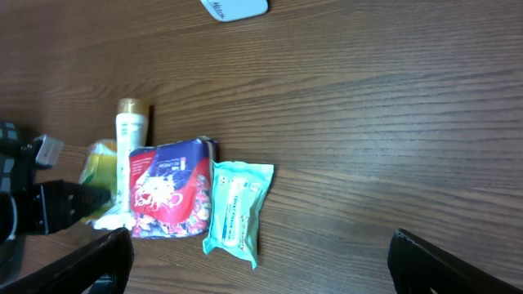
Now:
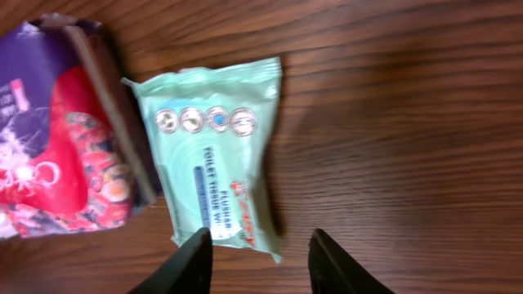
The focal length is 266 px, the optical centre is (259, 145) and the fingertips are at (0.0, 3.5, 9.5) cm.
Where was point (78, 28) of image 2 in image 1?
[210, 142]
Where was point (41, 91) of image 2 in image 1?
[191, 164]
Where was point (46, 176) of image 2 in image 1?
[174, 201]
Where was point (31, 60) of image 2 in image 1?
[193, 151]
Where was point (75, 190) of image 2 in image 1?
[185, 210]
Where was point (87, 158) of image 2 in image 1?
[198, 196]
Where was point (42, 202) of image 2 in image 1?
[160, 215]
